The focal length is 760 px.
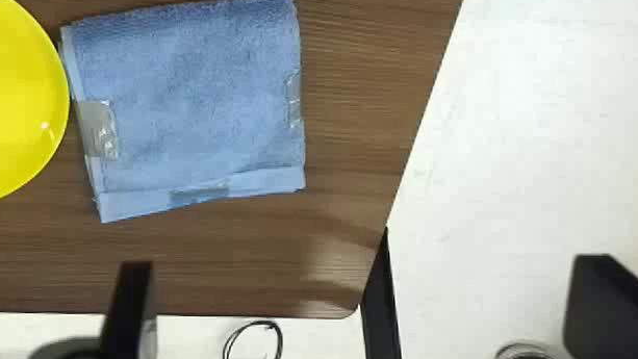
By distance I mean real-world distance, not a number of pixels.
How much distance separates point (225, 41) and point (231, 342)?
3.881ft

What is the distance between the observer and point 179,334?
1574mm

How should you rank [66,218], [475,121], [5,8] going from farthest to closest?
[475,121], [66,218], [5,8]

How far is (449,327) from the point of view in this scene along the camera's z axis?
177.0cm

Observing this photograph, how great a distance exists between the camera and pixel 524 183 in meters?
1.582

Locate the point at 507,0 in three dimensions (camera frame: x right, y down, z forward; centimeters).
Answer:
(31.7, -30.5, 135.5)

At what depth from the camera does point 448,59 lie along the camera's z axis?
1387 mm

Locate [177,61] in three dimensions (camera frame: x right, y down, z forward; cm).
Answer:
(-10.1, -8.4, 53.9)

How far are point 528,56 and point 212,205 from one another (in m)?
0.945

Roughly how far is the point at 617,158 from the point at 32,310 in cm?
128.0

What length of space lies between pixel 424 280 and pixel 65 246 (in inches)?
45.30

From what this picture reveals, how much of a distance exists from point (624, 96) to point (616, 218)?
294 mm

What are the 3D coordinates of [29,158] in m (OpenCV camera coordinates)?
(-0.221, -0.016, 0.563)

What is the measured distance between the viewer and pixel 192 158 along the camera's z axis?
1.911 ft

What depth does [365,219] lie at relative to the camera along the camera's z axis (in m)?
0.679

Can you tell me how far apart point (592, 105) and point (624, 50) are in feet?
0.372

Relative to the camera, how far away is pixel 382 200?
0.673 metres

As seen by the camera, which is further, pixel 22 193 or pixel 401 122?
pixel 401 122

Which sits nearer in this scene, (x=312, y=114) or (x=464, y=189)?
(x=312, y=114)

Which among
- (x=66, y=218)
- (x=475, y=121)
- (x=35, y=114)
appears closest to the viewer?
(x=35, y=114)

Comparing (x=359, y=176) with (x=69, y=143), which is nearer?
(x=69, y=143)

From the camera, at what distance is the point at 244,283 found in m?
0.684

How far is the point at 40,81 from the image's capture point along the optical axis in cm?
53.7
